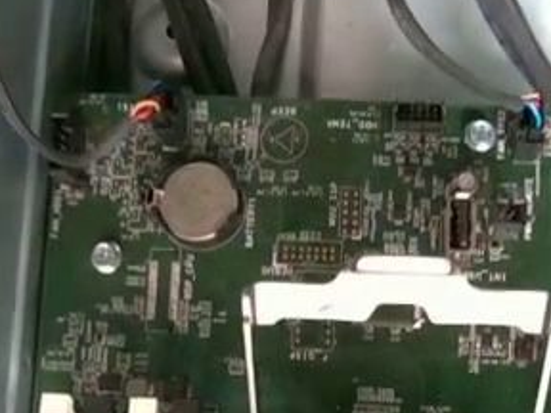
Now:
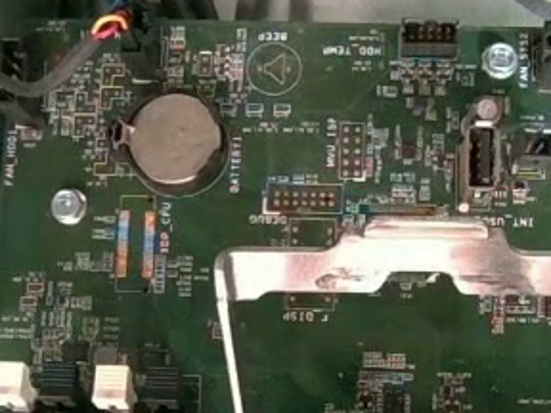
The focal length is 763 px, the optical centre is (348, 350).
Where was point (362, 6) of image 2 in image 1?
[362, 83]
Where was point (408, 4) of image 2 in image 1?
[401, 82]
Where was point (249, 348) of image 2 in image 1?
[259, 382]
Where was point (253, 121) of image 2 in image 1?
[265, 185]
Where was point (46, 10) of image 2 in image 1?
[87, 82]
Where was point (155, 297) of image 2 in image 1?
[180, 336]
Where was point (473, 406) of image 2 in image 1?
out of view
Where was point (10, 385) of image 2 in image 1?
out of view
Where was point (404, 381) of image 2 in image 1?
out of view
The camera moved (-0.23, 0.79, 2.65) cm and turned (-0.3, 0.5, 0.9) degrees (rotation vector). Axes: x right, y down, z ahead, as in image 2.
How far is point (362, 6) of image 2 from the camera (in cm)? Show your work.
Match in image 1: (362, 83)
Lens distortion: small
Without the rotation = (362, 83) rotated by (0.3, -0.5, -0.9) degrees = (351, 78)
Shift in y = 78 - 6 = 72 px
Pixels from centre = 78 - 350 = -272 px
Depth = (focal length × move down - pixels from centre × move ahead) / shift = (763 × 0.79 - (-272) × 2.65) / 72 = (602.77 - (-720.8)) / 72 = 1323.57 / 72 = 18.4 cm
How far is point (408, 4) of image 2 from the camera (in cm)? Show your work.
Match in image 1: (401, 82)
Lens distortion: small
Without the rotation = (401, 82) rotated by (0.3, -0.5, -0.9) degrees = (390, 77)
Shift in y = 77 - 4 = 73 px
Pixels from centre = 77 - 350 = -273 px
Depth = (focal length × move down - pixels from centre × move ahead) / shift = (763 × 0.79 - (-273) × 2.65) / 73 = (602.77 - (-723.45)) / 73 = 1326.22 / 73 = 18.2 cm
